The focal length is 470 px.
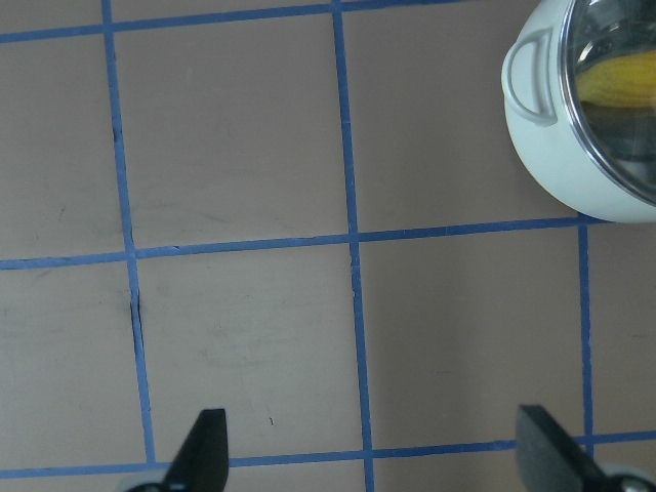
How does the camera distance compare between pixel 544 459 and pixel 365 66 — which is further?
pixel 365 66

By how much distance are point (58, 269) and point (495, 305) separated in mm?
472

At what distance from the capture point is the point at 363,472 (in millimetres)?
522

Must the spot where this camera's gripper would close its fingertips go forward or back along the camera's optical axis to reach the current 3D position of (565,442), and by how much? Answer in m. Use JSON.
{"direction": "back", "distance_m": 0.040}

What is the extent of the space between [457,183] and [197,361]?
0.338 m

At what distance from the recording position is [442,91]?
1.608ft

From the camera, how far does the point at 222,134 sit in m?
0.498

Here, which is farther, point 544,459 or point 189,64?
point 189,64

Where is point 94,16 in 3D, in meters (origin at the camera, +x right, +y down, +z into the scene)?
(-0.248, -0.238, 0.493)

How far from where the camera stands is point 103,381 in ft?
1.709

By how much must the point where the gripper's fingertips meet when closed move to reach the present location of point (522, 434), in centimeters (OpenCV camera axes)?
(4.5, -0.2, -1.9)

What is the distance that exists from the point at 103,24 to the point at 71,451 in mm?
466

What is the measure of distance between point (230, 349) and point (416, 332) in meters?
0.202

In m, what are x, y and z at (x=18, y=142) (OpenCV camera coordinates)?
(-0.335, -0.109, 0.504)

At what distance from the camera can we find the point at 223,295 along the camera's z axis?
510 millimetres

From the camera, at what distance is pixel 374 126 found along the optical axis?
19.46 inches

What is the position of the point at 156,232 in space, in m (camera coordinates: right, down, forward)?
(-0.188, -0.014, 0.507)

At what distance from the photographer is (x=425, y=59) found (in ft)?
1.601

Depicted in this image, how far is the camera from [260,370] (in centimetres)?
51.6

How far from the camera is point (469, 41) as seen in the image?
0.486 m

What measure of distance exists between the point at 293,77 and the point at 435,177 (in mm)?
181

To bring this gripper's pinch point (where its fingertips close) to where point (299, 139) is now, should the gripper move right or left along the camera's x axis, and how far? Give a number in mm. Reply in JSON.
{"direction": "left", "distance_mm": 46}

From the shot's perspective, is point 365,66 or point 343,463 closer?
point 365,66

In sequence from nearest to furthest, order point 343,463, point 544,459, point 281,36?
1. point 544,459
2. point 281,36
3. point 343,463

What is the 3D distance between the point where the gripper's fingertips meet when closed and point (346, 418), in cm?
38.1

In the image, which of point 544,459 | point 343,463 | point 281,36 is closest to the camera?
point 544,459

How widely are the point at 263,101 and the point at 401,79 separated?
14.4 centimetres
